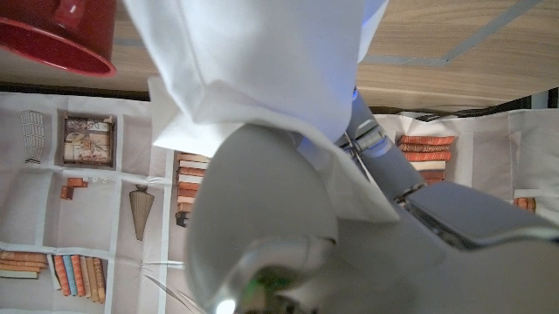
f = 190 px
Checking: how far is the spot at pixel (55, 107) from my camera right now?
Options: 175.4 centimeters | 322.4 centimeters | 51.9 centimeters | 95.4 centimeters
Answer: 51.9 centimeters
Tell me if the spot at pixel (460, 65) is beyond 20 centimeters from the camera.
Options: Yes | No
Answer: Yes
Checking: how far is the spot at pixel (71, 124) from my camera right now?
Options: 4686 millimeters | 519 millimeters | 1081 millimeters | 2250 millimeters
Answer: 519 millimeters
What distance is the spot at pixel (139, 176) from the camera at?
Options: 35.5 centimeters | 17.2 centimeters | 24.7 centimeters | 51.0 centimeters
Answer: 51.0 centimeters
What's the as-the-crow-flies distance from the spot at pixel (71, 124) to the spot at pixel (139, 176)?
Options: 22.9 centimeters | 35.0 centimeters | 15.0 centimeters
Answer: 22.9 centimeters
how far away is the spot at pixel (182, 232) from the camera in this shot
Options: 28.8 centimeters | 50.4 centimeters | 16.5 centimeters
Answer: 50.4 centimeters
